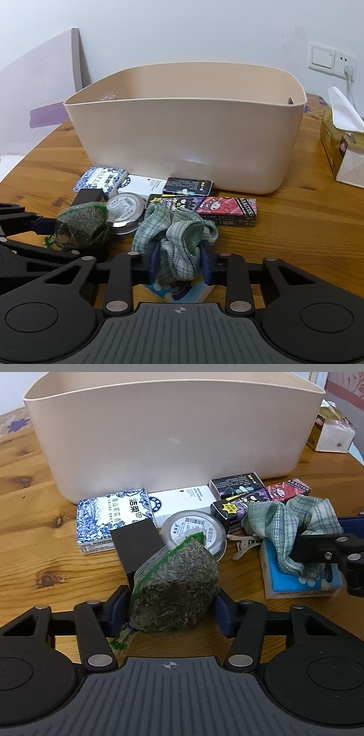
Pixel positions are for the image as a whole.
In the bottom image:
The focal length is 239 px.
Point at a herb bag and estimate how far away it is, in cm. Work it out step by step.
Pixel: (176, 587)
Opposite edges: (142, 565), (183, 629)
Span in the image = √((183 − 142)² + (629 − 565)²) = 76 px
Physical span ≈ 4.3 cm
Depth = focal length × physical span / span in the image = 239 × 4.3 / 76 = 13.5 cm
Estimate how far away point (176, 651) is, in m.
0.144
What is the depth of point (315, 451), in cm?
32.2
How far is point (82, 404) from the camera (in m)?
0.136
